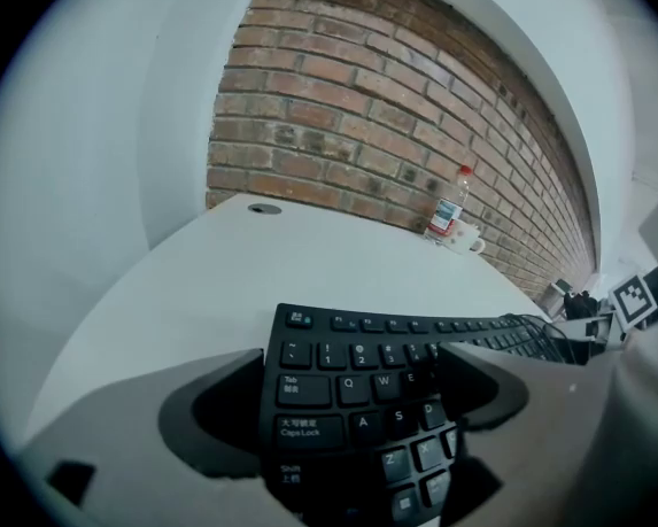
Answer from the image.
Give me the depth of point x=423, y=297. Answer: 0.210 meters
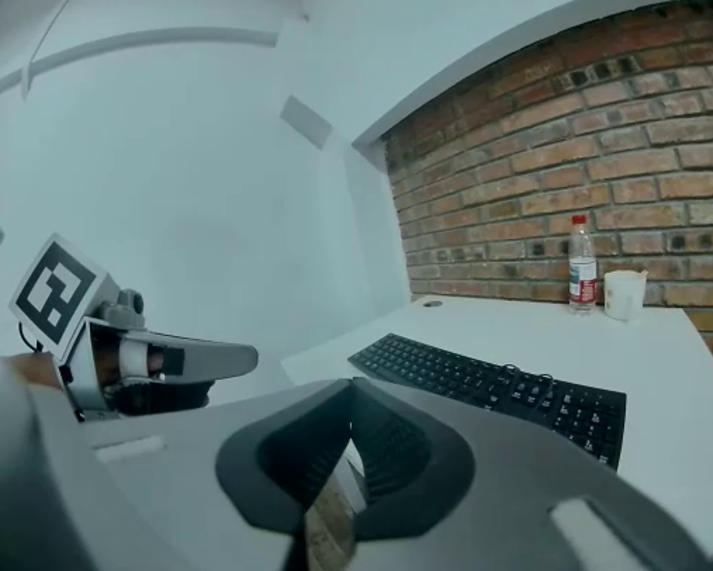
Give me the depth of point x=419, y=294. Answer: 0.858 meters
